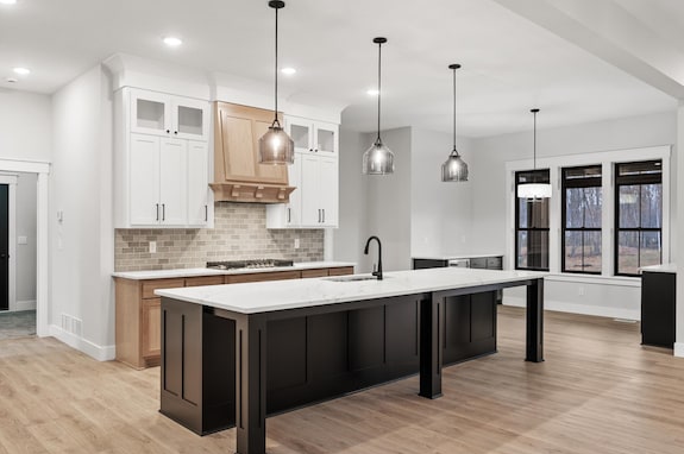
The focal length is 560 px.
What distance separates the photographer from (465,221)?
9543mm

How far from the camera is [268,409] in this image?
368 cm

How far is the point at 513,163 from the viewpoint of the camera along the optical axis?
9056mm

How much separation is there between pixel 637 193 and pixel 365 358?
5.56m

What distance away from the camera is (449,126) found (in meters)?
8.61

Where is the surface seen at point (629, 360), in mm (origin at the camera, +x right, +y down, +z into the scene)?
(2754, 1281, 5377)

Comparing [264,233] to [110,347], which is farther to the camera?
[264,233]

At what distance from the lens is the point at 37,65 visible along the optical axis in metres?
5.49

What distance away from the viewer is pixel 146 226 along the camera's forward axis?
5389mm

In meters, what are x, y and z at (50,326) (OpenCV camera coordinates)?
(-3.43, 1.17, 6.61)

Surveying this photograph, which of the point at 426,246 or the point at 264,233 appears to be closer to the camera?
the point at 264,233

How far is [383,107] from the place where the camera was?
23.8 feet

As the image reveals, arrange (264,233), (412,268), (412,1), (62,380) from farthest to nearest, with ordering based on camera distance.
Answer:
(412,268) → (264,233) → (62,380) → (412,1)

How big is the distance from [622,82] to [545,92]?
2.59 feet

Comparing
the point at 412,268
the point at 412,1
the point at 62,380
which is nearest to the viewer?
the point at 412,1

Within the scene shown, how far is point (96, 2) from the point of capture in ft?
13.1

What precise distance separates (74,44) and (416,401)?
13.5 feet

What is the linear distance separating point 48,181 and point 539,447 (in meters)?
5.93

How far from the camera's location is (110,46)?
16.2ft

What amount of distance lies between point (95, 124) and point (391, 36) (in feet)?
9.81

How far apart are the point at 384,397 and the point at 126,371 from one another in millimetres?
2349

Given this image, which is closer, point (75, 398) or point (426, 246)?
point (75, 398)

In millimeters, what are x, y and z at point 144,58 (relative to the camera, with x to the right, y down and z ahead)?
(-1845, -1572, 5284)
